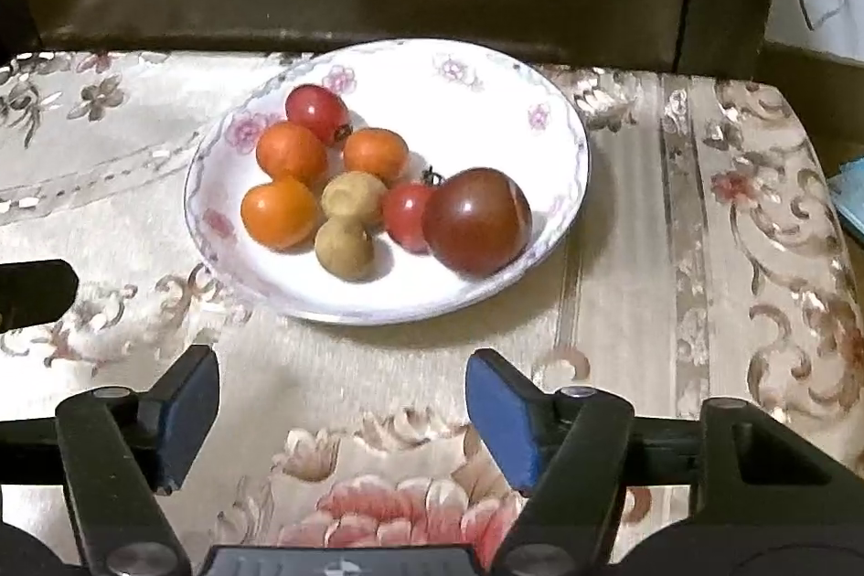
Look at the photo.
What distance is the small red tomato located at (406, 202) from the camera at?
27.8 cm
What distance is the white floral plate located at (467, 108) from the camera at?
34.2 cm
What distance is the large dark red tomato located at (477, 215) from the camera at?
24.4 cm
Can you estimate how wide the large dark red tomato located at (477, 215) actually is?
4.1 cm
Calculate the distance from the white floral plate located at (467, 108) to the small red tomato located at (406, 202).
8.8 cm
